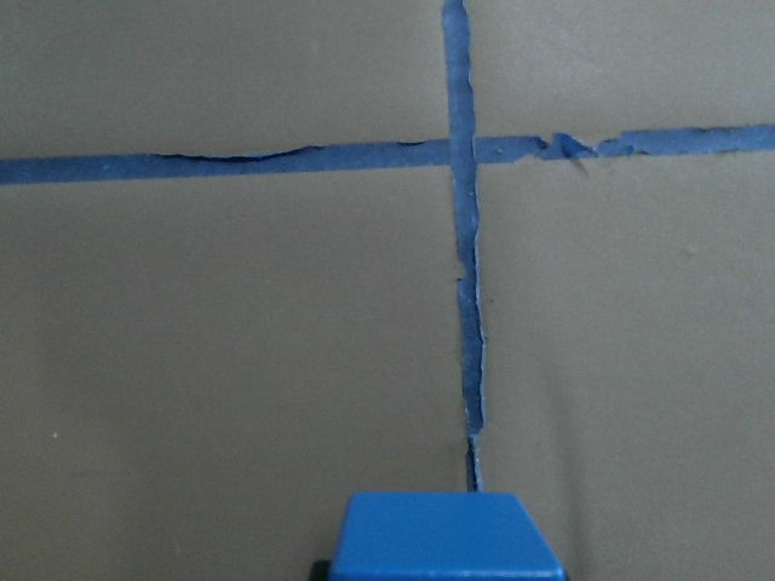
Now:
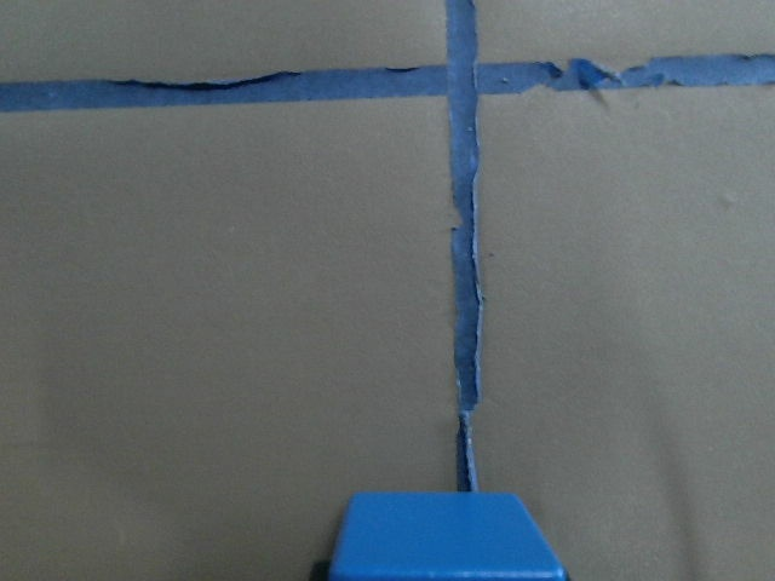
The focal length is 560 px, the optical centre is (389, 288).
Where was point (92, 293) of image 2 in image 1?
[146, 340]
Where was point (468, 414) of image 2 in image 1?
[475, 437]
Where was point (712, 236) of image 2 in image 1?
[677, 282]
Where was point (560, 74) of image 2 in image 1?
[546, 146]
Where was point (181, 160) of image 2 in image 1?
[222, 223]
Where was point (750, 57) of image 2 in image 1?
[706, 130]
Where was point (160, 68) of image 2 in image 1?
[202, 143]
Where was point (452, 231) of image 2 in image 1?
[457, 281]
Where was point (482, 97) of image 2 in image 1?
[480, 166]
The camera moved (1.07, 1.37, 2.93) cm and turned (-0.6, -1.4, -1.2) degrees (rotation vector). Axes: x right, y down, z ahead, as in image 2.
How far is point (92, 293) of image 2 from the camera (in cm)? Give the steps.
Same point in image 1: (146, 340)
Lens distortion: small
Without the rotation = (146, 340) rotated by (0.6, 1.4, 1.2) degrees = (161, 329)
Disparity in x = 161 - 92 = 69 px
Pixels from centre = 161 - 389 = -228 px
Depth = (focal length · move right - pixels from centre · move ahead) / disparity = (560 · 1.07 - (-228) · 2.93) / 69 = (599.2 - (-668.04)) / 69 = 1267.24 / 69 = 18.4 cm
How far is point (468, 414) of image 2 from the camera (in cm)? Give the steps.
Same point in image 1: (475, 437)
Lens distortion: small
Without the rotation = (475, 437) rotated by (0.6, 1.4, 1.2) degrees = (486, 433)
Disparity in y = 433 - 414 = 19 px
Pixels from centre = 433 - 288 = 145 px
Depth = (focal length · move down - pixels from centre · move ahead) / disparity = (560 · 1.37 - 145 · 2.93) / 19 = (767.2 - 424.85) / 19 = 342.35 / 19 = 18.0 cm
